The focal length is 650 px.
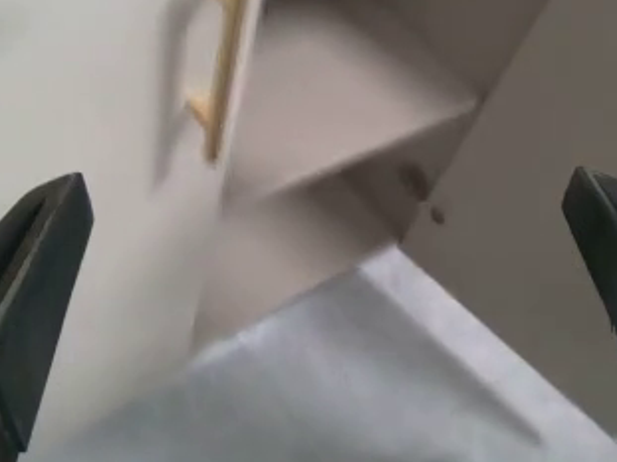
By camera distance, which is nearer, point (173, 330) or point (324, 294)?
point (173, 330)

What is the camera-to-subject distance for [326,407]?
0.933 m

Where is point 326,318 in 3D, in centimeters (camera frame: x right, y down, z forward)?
(2.7, 13.5, 100.9)

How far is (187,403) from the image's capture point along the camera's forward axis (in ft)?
2.875

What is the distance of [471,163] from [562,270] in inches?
6.88

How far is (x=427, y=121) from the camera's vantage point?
73.9 cm

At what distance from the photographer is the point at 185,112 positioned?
1.420ft

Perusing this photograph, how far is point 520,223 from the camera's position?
822mm

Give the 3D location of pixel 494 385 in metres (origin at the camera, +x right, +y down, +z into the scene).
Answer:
(0.294, 0.244, 1.035)

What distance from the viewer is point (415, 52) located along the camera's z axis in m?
0.812

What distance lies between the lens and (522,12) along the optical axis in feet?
2.273

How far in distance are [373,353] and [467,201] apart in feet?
0.945

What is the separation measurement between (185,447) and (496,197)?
517mm

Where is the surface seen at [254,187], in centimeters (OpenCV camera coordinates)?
(-5.1, -4.2, 61.7)

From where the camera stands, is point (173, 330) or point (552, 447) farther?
point (552, 447)

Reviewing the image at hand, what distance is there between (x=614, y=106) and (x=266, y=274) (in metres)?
0.472

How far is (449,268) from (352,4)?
39.4cm

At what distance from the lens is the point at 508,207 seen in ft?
2.695

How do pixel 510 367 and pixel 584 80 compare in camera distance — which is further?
pixel 510 367

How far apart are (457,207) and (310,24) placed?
30.9 cm

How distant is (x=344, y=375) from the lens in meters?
0.967
